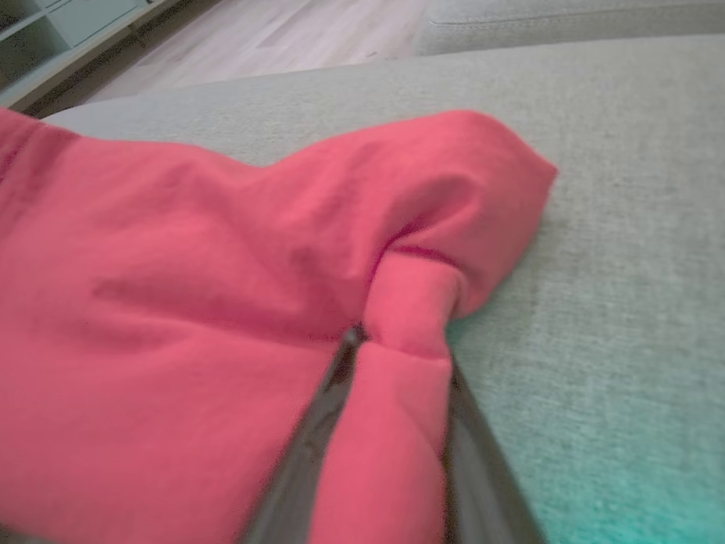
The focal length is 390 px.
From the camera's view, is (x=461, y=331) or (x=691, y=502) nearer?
(x=691, y=502)

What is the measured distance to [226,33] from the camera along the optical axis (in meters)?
1.824

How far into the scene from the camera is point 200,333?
94 millimetres

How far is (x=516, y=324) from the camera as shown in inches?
3.67

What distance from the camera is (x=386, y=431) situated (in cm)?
6.3

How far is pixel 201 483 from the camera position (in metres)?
0.072

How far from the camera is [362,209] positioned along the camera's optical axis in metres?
0.095

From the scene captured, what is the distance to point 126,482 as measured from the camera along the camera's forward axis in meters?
0.074

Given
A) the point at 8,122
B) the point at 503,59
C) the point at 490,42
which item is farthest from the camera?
the point at 490,42

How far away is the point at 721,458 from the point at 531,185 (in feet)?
0.238

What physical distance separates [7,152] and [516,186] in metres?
0.177

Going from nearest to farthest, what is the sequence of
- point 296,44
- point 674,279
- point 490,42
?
1. point 674,279
2. point 490,42
3. point 296,44

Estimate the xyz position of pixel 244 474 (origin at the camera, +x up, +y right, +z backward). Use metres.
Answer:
(-0.039, -0.023, -0.073)

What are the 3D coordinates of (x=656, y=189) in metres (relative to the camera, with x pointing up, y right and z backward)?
(0.024, 0.086, -0.108)

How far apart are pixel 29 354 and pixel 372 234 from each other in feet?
0.298

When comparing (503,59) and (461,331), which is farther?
(503,59)

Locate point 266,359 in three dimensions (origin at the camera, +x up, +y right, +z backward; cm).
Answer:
(-2.1, -2.2, -9.1)

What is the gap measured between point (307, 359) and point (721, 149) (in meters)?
0.140

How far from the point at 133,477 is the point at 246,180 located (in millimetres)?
74

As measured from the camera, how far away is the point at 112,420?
0.082m

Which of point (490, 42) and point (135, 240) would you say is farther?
point (490, 42)

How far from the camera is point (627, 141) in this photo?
0.126 m

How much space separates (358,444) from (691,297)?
84 mm
